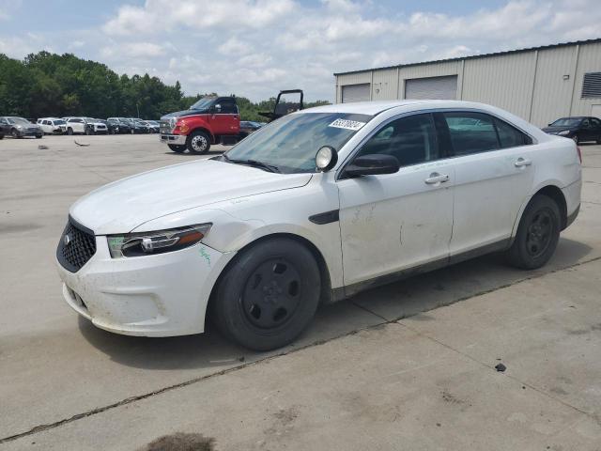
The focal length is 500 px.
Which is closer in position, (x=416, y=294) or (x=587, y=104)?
(x=416, y=294)

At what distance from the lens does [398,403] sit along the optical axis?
265 cm

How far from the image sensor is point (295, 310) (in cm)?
328

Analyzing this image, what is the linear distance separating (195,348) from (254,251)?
32.6 inches

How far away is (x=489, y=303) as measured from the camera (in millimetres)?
4000

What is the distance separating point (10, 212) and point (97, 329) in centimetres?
531

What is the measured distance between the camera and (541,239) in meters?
4.73

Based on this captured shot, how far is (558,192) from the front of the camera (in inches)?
187

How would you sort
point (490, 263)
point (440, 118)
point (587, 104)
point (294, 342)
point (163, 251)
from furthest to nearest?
point (587, 104), point (490, 263), point (440, 118), point (294, 342), point (163, 251)

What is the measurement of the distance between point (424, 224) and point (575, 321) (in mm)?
1299

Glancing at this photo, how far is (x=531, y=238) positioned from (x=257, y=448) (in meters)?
3.47

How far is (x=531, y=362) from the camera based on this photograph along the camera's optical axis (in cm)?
307

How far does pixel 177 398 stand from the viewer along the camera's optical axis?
272 cm

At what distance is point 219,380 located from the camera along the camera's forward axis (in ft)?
9.53

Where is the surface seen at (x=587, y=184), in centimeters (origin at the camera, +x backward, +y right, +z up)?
(-1051, 608, 87)

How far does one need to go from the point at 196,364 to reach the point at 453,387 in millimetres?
1536

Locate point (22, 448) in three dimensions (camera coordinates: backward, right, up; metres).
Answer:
(-2.33, -1.31, -1.05)

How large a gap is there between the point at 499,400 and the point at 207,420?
1.56 m

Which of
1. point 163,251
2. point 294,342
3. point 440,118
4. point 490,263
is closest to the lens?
point 163,251

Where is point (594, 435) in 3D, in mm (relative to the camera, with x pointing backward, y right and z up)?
(-2375, 1411, -1006)

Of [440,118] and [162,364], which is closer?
[162,364]

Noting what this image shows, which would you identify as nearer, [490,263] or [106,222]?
[106,222]

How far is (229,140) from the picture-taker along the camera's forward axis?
18344 millimetres
